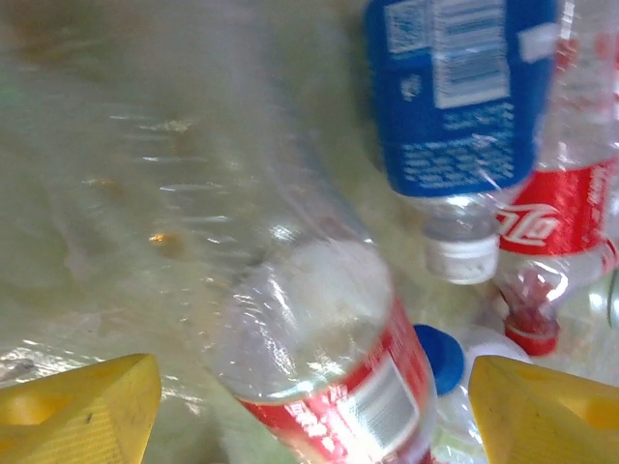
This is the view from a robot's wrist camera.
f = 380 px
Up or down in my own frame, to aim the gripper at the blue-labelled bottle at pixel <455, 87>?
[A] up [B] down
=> A
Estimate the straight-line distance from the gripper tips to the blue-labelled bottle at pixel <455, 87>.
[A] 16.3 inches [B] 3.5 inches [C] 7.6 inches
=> B
